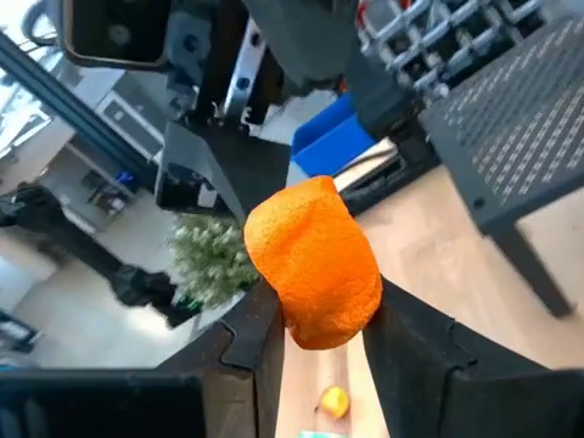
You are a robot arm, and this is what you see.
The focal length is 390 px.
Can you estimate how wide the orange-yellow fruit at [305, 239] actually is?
2.4cm
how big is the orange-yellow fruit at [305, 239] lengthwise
3.7cm
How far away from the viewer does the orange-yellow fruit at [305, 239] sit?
8.7cm
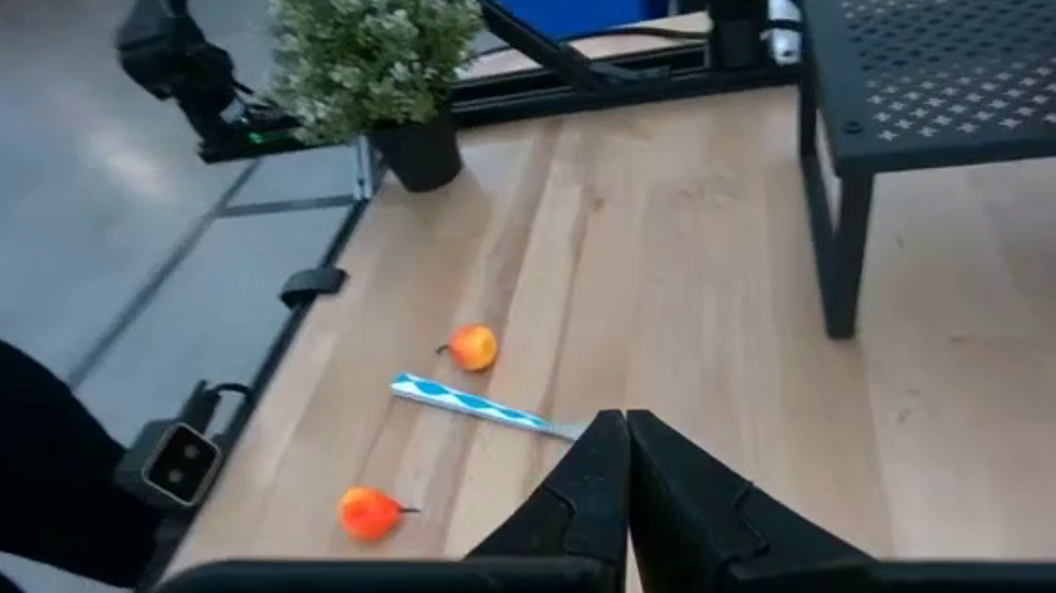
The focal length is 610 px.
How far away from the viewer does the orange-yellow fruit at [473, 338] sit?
41.4cm
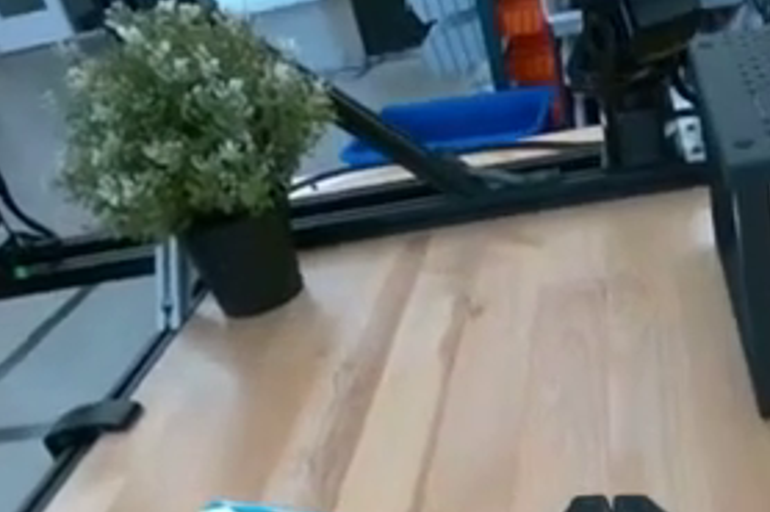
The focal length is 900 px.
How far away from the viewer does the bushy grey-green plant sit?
55.6cm
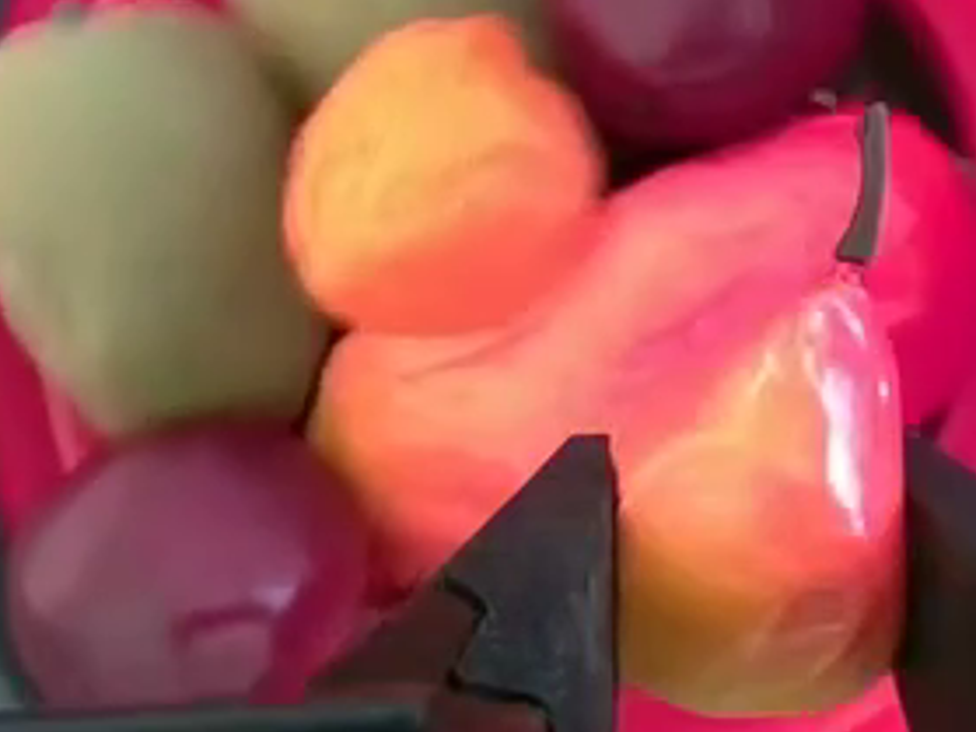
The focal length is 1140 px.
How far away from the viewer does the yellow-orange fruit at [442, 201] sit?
14.1cm
